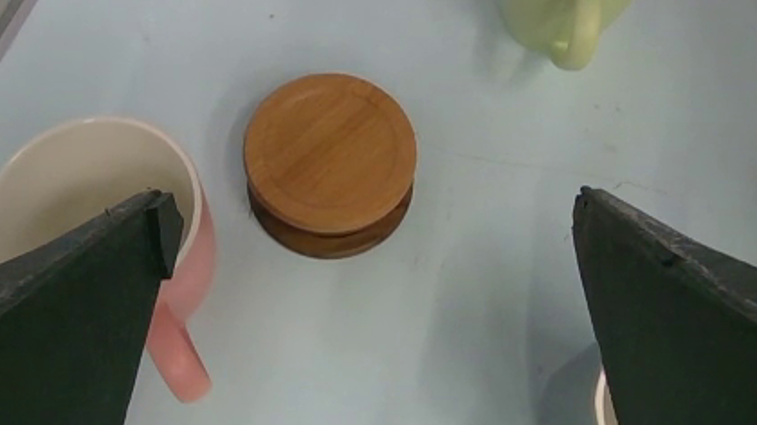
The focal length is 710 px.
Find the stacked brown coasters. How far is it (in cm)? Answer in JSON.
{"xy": [330, 162], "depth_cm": 36.2}
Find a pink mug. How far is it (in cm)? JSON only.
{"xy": [83, 186], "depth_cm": 30.7}
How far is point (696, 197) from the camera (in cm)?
39.9
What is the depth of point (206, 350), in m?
0.345
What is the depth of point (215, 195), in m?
0.381
